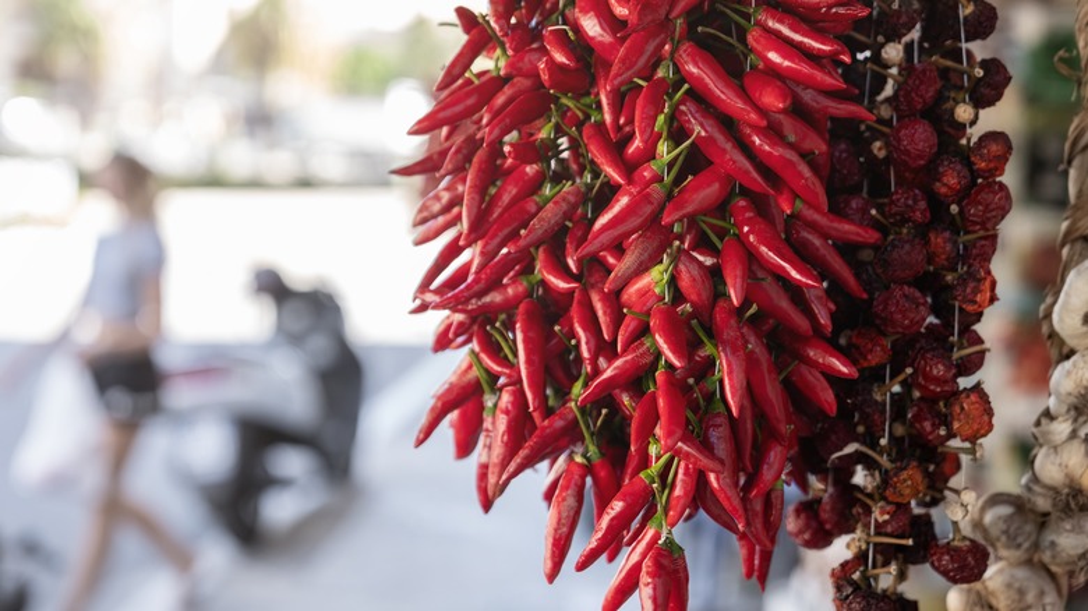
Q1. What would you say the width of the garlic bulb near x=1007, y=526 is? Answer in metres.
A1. 0.048

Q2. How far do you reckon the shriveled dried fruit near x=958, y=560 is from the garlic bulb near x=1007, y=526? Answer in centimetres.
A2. 5.4

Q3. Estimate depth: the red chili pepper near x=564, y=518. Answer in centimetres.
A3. 100.5

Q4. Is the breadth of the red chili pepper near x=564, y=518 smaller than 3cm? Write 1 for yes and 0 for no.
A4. 1

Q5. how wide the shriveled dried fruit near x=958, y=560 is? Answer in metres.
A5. 0.036

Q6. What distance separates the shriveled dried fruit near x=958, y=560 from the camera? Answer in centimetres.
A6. 101.3

